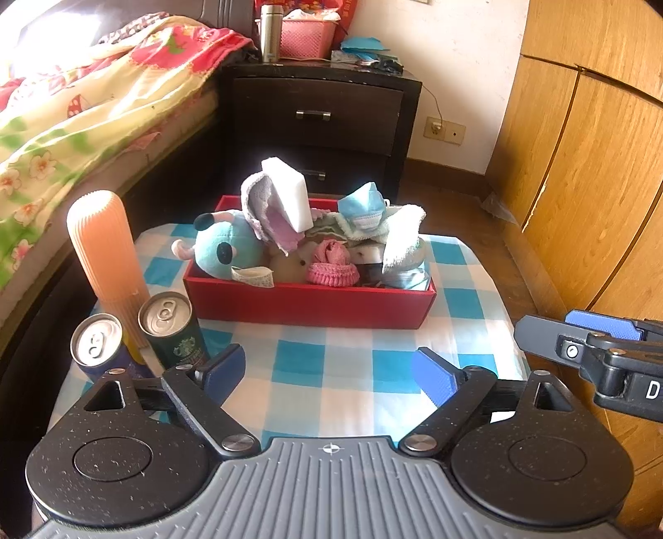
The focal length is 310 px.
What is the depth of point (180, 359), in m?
0.255
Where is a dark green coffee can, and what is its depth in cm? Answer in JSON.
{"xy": [166, 319], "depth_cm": 24.3}
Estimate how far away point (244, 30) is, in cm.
74.6
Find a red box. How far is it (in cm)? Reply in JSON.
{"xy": [286, 304], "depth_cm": 33.7}
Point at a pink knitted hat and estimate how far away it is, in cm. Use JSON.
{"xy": [330, 268], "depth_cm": 32.0}
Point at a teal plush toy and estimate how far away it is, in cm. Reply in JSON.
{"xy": [224, 246], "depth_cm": 24.8}
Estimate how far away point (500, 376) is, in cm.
33.4
